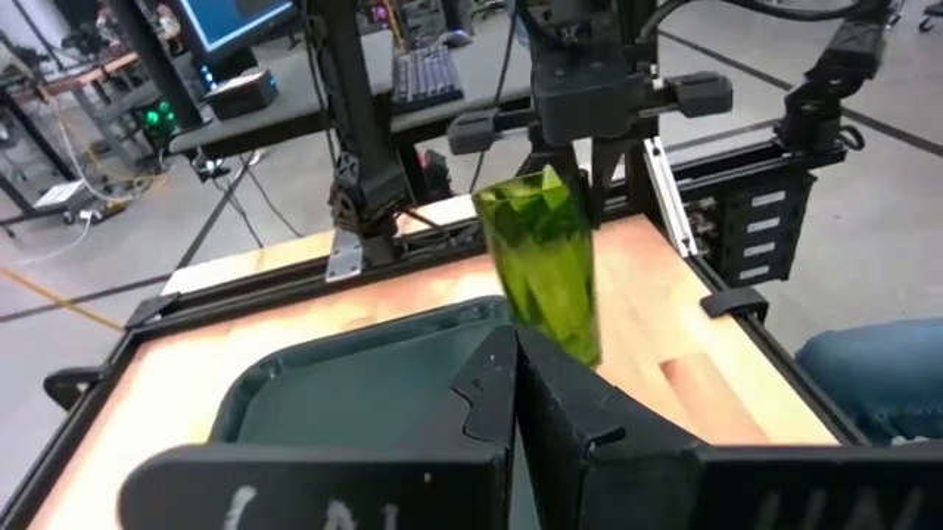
Left of the end effector or right of it, where's the translucent green cup at (548, 265)?
(a) right
(b) left
=> a
Tell me whether the jaws would still fall short of the translucent green cup at (548, 265) once pushed 9 cm along their axis.
(a) No
(b) Yes
=> b
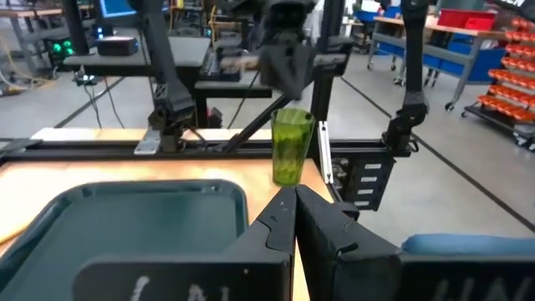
Left of the end effector or right of it, where's the tray at (159, 219)?
(a) right
(b) left
=> b
Tell me whether the jaws would still fall short of the tray at (159, 219) once pushed 40 cm along their axis.
(a) Yes
(b) No
=> b
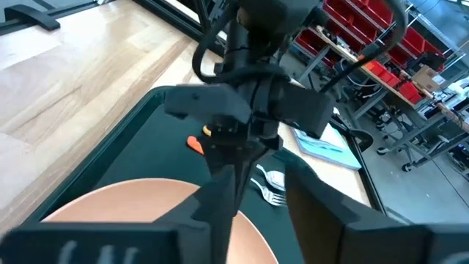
Left of the end effector or right of it, where's the tray at (139, 139)?
(a) right
(b) left
=> b
Tell me whether the jaws would still fall short of the fork at (267, 193) once pushed 10 cm along their axis.
(a) Yes
(b) No
=> a
